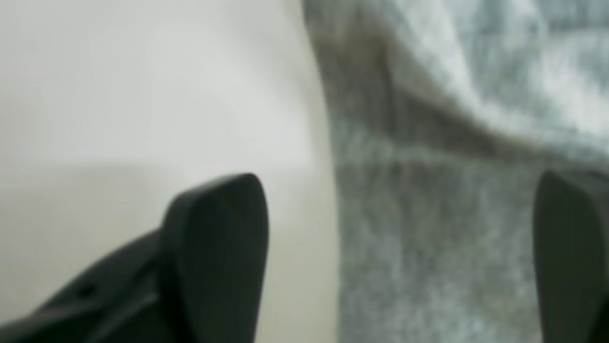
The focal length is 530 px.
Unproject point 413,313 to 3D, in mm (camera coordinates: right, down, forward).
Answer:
(34, 44, 158)

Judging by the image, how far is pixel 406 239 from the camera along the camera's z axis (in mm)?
160

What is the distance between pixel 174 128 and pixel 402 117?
0.082m

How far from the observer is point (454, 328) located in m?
0.152

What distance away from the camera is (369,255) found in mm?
166

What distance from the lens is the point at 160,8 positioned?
0.195 meters

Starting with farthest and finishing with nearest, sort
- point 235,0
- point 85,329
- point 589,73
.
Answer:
point 235,0
point 589,73
point 85,329

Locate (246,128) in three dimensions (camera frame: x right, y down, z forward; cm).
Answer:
(-1.8, -1.3, 18.4)

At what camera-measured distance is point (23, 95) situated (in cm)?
22.7

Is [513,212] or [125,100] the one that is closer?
[513,212]

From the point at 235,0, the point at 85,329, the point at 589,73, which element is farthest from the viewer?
the point at 235,0

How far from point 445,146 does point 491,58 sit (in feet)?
0.092

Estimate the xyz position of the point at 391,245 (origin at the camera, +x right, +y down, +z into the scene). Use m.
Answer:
(0.027, 0.023, 0.163)

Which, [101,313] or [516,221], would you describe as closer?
[101,313]

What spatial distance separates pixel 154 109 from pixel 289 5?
6.1 cm

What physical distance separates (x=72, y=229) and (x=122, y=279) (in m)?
0.153

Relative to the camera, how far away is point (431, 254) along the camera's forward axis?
15.6 centimetres

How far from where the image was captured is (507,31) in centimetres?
14.1

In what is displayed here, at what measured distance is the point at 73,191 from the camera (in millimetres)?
220

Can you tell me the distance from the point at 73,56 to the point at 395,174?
0.413 feet

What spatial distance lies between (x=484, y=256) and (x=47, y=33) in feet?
0.573

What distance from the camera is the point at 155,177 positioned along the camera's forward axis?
0.202 metres
